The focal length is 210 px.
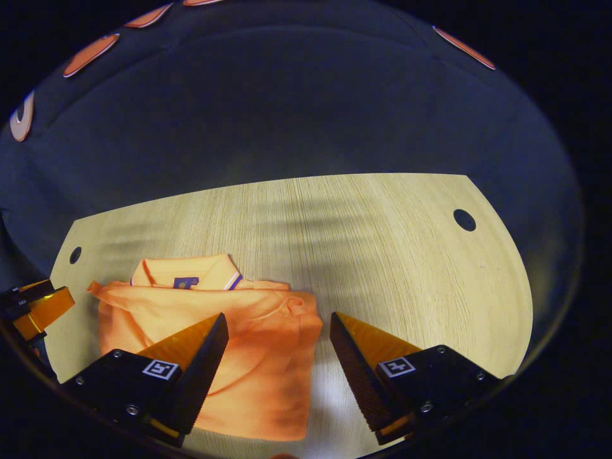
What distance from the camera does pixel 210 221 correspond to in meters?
0.294

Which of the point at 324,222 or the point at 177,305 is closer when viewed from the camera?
the point at 177,305

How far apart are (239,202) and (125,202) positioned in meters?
0.283

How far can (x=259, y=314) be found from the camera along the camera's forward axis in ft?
0.633

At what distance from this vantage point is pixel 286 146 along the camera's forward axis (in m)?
0.287

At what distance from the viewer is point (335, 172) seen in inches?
13.97

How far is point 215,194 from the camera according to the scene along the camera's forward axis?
1.101 feet

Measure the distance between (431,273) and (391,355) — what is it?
7.62 inches

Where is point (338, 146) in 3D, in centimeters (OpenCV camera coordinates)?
(5.6, -14.7, 29.8)

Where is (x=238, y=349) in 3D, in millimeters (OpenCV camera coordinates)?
(-64, 141, 167)

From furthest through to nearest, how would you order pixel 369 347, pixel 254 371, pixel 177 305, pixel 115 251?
pixel 115 251, pixel 177 305, pixel 254 371, pixel 369 347

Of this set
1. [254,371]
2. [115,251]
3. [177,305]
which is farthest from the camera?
[115,251]

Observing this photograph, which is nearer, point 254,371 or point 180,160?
point 254,371

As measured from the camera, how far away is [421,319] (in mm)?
194

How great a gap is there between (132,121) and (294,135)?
24.1 cm

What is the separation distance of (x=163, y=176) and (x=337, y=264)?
1.084 feet

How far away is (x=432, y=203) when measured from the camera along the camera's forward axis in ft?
1.045

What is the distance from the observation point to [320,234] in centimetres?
27.8

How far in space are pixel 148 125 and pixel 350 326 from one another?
0.352 metres

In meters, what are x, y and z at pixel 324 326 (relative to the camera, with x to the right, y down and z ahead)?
(0.023, 0.116, 0.197)

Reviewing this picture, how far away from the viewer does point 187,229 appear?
0.284 m

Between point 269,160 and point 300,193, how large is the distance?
0.260ft

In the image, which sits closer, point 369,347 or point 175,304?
point 369,347
